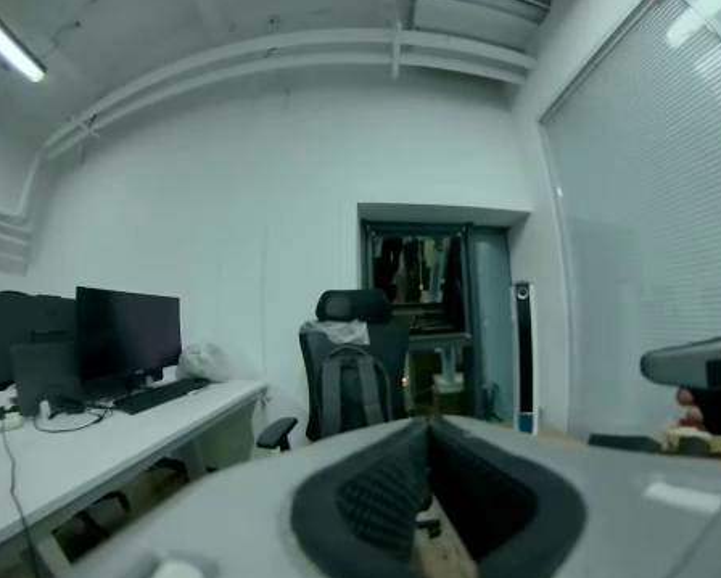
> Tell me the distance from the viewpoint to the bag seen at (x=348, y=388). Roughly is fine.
~0.9 m
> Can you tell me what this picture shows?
It shows a wide-angle view of an office with white walls, a desk with a monitor and keyboard on the left, a dark office chair with a backpack on it, a window behind, and a gripper in the foreground.
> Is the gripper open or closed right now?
The gripper looks open, with a gap between its two dark jaws.
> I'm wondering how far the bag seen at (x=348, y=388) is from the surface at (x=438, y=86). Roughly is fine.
~2.1 m
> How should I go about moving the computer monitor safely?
Unplug it, then lift with both hands.
